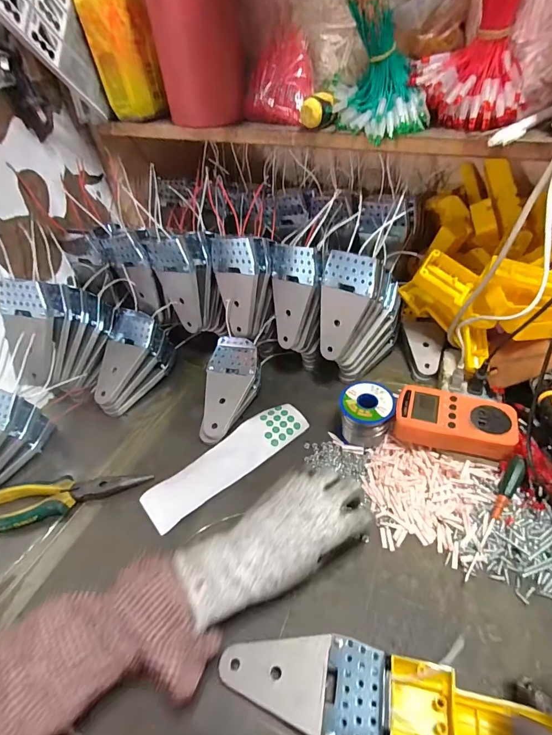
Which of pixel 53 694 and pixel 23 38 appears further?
pixel 23 38

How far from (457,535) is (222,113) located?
1.811 feet

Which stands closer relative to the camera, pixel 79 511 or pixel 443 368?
pixel 79 511

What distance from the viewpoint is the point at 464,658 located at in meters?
0.315

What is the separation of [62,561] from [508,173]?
735 millimetres

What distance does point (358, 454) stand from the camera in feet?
1.532

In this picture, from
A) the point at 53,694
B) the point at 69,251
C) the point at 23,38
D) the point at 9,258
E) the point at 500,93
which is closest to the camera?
the point at 53,694

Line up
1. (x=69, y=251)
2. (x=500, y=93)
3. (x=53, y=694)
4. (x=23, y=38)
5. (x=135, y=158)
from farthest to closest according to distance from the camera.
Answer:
1. (x=135, y=158)
2. (x=69, y=251)
3. (x=23, y=38)
4. (x=500, y=93)
5. (x=53, y=694)

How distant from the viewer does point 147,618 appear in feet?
0.875

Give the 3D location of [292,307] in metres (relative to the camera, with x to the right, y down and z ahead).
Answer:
(0.023, -0.080, 0.512)

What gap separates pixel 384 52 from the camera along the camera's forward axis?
37.4cm

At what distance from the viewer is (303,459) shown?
46.9cm

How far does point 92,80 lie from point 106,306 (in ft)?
0.912

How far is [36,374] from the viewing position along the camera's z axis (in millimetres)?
505

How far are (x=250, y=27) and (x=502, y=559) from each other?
643 millimetres

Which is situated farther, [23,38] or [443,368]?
[443,368]

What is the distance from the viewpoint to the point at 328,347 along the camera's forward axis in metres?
0.503

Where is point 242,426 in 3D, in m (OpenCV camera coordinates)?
(-0.044, 0.080, 0.503)

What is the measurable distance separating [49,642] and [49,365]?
0.351 m

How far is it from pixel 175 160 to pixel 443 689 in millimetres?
771

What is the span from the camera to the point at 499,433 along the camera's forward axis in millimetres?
402

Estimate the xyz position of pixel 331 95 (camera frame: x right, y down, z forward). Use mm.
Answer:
(59, -289, 411)

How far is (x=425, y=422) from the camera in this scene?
1.371 feet
